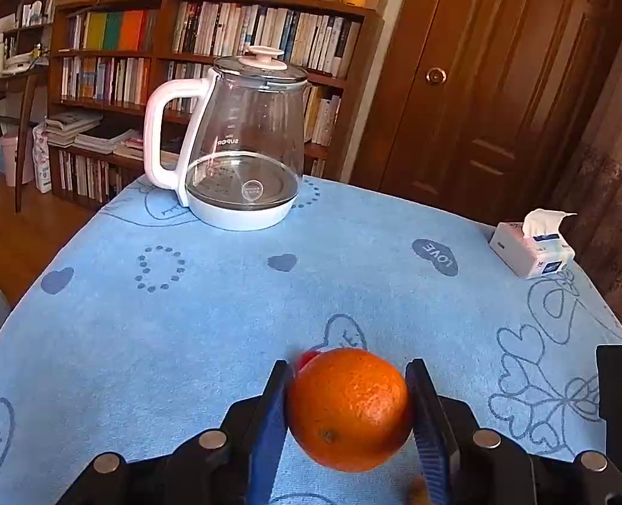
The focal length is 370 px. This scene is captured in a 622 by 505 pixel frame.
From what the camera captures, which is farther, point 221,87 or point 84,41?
point 84,41

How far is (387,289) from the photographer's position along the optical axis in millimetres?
392

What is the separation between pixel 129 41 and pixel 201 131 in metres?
1.443

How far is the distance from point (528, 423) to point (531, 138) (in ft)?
4.207

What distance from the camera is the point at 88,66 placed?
139.6 cm

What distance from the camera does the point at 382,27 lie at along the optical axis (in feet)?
3.861

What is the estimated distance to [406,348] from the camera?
12.90 inches

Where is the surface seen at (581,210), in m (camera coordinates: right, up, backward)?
(0.849, 0.149, -0.923)

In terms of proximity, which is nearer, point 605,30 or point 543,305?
point 543,305

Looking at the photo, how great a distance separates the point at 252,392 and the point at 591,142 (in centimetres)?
125.8

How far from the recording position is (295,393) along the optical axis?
0.332 feet

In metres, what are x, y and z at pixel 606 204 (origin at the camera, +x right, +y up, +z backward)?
(0.878, 0.165, -0.831)

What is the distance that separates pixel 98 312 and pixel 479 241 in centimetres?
52.6

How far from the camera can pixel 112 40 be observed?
4.378 feet

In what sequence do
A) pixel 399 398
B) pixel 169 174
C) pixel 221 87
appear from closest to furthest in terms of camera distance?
pixel 399 398, pixel 221 87, pixel 169 174

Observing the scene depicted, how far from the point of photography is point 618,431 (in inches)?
4.17

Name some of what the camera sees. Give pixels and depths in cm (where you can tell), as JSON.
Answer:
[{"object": "glass kettle", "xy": [240, 146]}, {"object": "orange", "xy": [350, 407], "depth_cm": 9.3}, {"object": "blue tablecloth", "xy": [128, 336], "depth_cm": 26.7}]

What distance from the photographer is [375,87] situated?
1.302 metres
